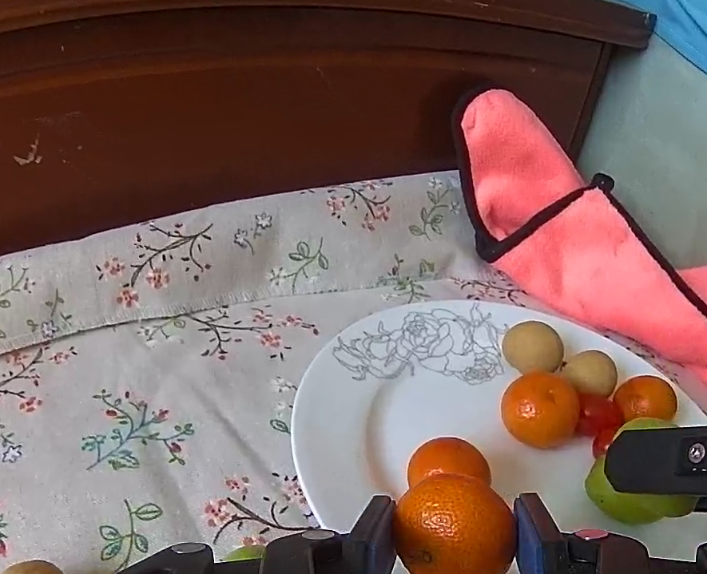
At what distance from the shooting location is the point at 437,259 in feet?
1.173

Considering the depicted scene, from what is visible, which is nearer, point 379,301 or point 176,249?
point 176,249

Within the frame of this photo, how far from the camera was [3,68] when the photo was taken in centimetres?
23.5

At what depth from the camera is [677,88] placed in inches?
14.06

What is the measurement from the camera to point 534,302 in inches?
14.03

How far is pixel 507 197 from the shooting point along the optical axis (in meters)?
0.364

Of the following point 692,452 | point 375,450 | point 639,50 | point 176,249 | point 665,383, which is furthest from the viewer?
point 639,50

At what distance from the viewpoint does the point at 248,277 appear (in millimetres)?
315

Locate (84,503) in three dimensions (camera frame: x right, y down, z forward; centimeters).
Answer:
(-10.4, 7.6, 19.8)

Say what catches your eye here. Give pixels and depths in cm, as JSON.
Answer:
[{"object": "white plate", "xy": [348, 421], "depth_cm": 23.5}, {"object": "pink cloth", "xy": [564, 238], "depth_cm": 35.7}, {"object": "floral cloth", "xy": [61, 389], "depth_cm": 24.6}, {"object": "wooden cabinet", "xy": [220, 118], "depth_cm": 30.3}]

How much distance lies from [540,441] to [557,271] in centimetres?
15.5

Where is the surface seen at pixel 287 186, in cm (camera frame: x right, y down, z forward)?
(-3.9, -5.9, 34.4)

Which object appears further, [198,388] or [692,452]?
[198,388]

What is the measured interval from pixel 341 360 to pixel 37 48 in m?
0.209

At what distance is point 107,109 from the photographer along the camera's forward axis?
27.3 centimetres

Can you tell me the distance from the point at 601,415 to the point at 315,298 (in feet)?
0.533

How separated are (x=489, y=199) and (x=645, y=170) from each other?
0.433 ft

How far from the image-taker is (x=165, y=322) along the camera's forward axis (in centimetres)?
29.3
